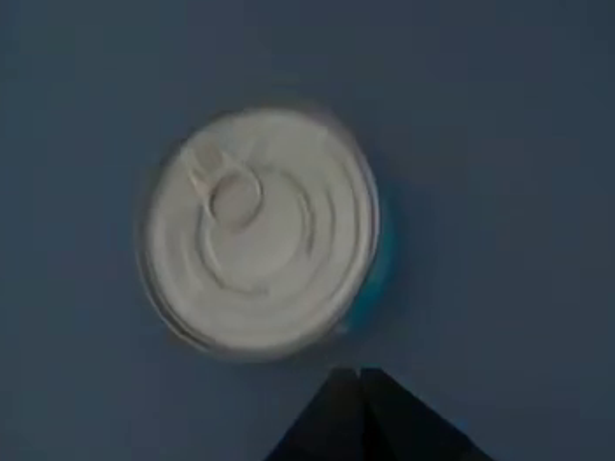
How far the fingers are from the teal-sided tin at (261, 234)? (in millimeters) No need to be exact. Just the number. 85
